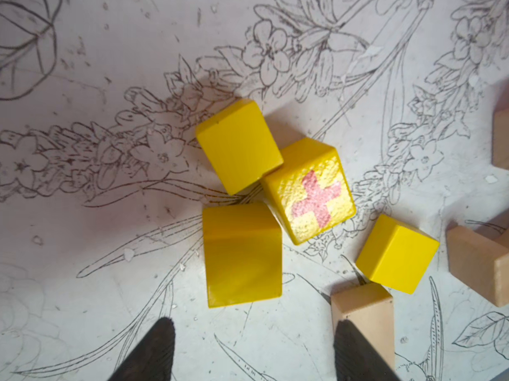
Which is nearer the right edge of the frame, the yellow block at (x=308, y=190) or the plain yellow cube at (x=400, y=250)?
The plain yellow cube
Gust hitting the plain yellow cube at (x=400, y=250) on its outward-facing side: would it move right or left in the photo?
Left
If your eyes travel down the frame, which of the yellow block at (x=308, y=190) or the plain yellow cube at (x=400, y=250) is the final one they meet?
The plain yellow cube
